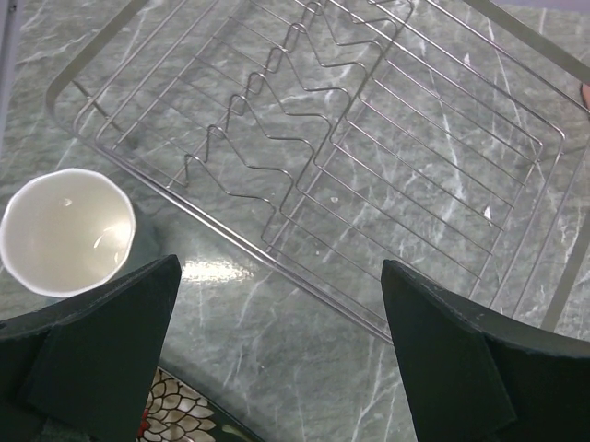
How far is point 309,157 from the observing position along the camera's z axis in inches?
15.21

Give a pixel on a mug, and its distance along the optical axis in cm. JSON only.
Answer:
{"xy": [67, 231], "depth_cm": 27.2}

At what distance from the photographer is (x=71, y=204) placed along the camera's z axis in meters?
0.258

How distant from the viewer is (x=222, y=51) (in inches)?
15.61

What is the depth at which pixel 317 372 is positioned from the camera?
34.3cm

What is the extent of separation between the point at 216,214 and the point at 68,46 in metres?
0.236

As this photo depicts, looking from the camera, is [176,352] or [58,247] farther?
[176,352]

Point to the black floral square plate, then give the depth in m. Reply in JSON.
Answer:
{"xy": [180, 419], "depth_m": 0.307}

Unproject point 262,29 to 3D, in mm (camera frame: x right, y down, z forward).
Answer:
(-36, -222, 409)

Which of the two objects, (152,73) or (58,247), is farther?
(152,73)

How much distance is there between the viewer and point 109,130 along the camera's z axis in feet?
1.184

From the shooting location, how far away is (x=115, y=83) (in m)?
0.372

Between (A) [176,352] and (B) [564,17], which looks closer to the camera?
(A) [176,352]

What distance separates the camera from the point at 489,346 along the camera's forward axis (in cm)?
6.9

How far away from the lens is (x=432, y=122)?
1.357 feet

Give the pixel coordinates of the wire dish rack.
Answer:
(387, 157)

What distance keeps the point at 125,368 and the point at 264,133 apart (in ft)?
1.025

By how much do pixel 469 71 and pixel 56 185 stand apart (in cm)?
45.6

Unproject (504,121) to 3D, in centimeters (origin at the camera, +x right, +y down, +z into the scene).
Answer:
(25.6, -12.4, 43.3)

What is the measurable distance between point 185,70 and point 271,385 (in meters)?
0.333
